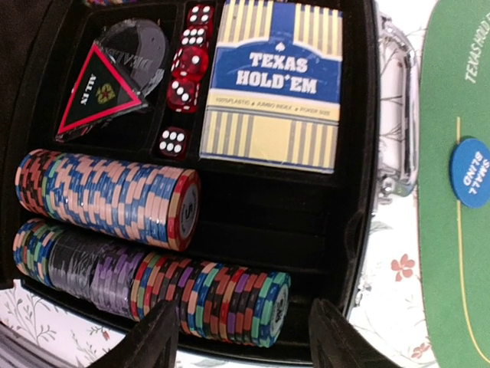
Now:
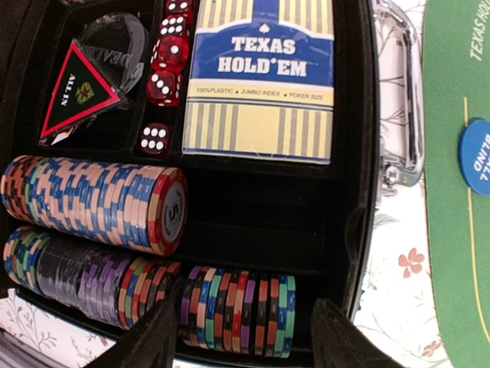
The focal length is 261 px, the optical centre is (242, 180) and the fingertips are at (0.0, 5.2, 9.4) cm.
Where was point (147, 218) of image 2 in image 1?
[167, 214]
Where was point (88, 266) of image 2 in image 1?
[102, 258]
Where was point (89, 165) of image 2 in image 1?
[110, 162]
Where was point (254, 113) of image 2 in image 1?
[268, 123]
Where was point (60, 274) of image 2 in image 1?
[74, 265]
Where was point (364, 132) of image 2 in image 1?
[366, 146]
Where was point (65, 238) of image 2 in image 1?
[78, 231]
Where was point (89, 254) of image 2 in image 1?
[103, 248]
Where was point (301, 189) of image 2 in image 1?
[305, 195]
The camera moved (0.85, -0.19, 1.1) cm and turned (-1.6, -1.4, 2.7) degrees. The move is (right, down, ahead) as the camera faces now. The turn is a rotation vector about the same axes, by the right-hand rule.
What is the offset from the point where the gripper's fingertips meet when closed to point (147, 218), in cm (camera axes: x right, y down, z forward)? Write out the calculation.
Match in image 1: (167, 214)
Lens distortion: too large to triangulate
Depth by eye ≈ 9.4 cm
Right of the camera ≈ -3.6 cm
Down from the camera ≈ 1.4 cm
From the fingertips = (right, down, depth) − fingertips = (-3.6, 1.4, 9.4) − (0.0, 5.2, 9.4) = (-3.6, -3.8, 0.0) cm
Is that point where the fingertips would close? no
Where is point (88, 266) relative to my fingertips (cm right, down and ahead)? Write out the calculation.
Match in image 1: (102, 258)
Lens distortion: too large to triangulate
Depth by eye ≈ 10.4 cm
Right of the camera ≈ -7.3 cm
Down from the camera ≈ 4.0 cm
From the fingertips = (right, down, depth) − fingertips = (-7.3, 4.0, 10.4) − (0.0, 5.2, 9.4) = (-7.3, -1.2, 1.0) cm
Is that point where the fingertips would close? no
